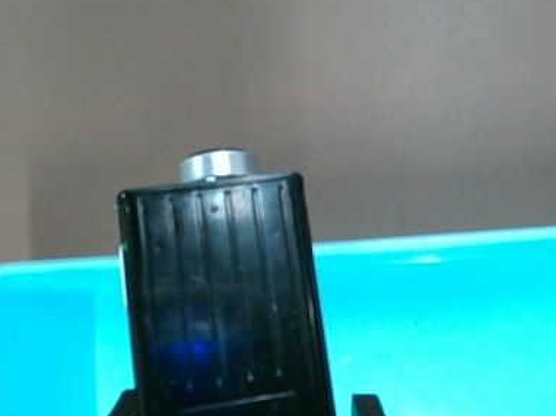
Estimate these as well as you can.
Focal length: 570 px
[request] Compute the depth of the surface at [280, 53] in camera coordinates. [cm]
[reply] 35.4 centimeters
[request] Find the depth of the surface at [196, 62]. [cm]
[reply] 35.8 centimeters
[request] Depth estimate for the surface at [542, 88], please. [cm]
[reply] 33.8 centimeters
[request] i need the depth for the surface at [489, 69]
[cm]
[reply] 34.2 centimeters
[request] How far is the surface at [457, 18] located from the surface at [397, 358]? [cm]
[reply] 21.1 centimeters
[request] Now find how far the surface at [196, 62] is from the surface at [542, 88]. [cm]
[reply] 21.4 centimeters
